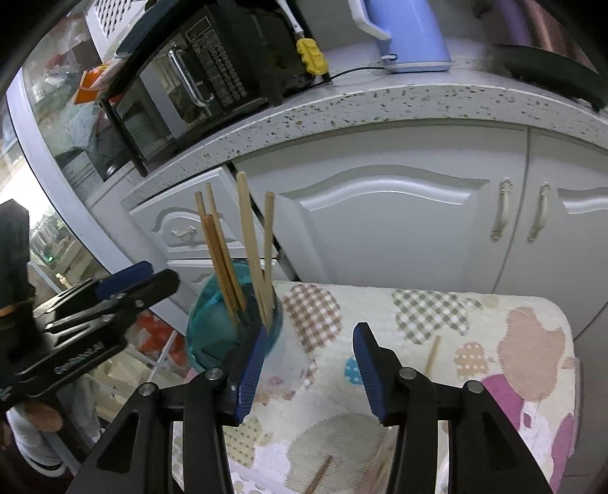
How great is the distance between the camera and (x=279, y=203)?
38.7 cm

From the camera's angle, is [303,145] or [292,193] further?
[292,193]

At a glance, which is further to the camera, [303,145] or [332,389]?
[303,145]

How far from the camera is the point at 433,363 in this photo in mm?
232

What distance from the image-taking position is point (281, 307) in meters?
0.21

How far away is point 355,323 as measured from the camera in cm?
30.8

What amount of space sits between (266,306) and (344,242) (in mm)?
243

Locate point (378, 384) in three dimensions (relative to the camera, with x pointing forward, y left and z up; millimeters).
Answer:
(76, -26, -42)

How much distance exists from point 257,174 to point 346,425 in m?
0.37

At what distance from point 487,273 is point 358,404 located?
32.6cm

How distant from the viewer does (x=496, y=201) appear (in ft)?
0.77

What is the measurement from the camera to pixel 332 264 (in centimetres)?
47.0

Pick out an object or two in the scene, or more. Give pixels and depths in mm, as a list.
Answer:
- loose chopstick (432, 355): 238 mm

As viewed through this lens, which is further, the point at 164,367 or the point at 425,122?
the point at 164,367

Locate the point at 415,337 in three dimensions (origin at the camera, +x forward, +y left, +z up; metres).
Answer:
(0.263, -0.137, -0.086)

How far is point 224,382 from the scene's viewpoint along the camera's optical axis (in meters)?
0.08

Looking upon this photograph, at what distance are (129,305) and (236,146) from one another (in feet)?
0.88

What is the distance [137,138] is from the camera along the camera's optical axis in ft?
1.48
